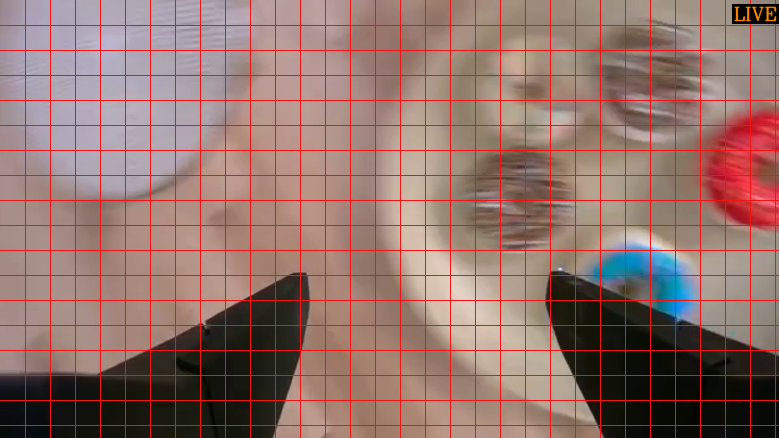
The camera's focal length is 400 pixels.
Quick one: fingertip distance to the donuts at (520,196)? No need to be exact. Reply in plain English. Around 93 millimetres to the donuts at (520,196).
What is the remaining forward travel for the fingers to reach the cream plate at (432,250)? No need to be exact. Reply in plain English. 89 millimetres ahead.
